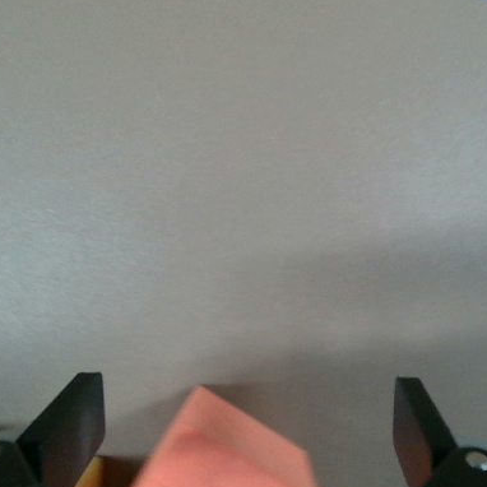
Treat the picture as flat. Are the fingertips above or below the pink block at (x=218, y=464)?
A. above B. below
A
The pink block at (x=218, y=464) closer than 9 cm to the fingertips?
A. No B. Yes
B
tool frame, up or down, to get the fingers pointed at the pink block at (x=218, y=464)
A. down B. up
A
